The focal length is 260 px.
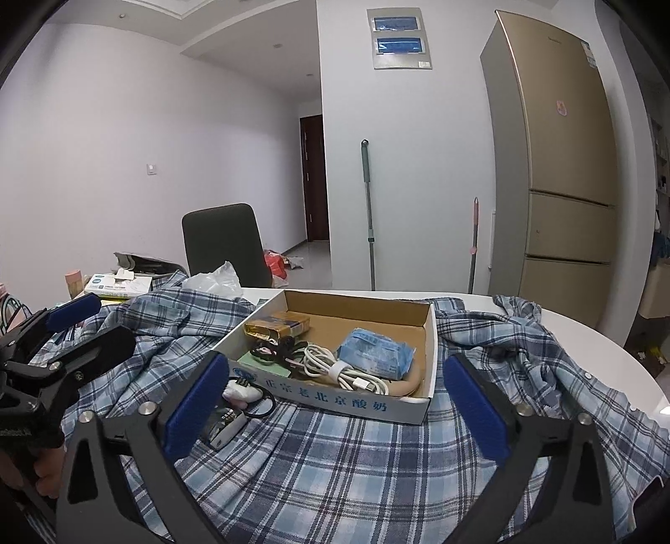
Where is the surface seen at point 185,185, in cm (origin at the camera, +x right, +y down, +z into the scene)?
(-123.3, -78.3, 178.7)

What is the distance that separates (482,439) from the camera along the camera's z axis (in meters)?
0.066

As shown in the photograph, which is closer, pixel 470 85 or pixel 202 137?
pixel 470 85

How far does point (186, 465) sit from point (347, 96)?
159.0cm

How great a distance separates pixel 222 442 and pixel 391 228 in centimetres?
134.2

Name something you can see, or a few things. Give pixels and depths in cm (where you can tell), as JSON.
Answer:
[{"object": "black tissue pack", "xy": [224, 426], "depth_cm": 19.0}, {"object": "blue packet", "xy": [377, 347], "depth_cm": 26.3}, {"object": "blue plaid shirt", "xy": [356, 460], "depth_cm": 17.8}, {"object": "open cardboard box", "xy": [359, 303], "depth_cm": 38.6}, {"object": "white cable", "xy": [331, 363]}, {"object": "white charm", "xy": [245, 393], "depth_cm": 23.3}]

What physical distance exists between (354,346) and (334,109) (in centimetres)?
141.3

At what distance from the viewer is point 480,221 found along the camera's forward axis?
122.0 cm

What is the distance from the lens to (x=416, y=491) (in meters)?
0.141

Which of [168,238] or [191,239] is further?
[168,238]

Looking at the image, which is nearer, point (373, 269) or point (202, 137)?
point (373, 269)

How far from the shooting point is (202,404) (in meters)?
0.077

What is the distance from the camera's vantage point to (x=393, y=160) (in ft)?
4.116

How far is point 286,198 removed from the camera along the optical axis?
3.621m

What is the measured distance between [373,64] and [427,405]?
1.590m

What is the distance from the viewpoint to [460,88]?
3.227ft

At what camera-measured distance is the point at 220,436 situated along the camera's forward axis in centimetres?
18.3

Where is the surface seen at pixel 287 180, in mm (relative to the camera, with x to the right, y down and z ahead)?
(-689, -1461, 3566)
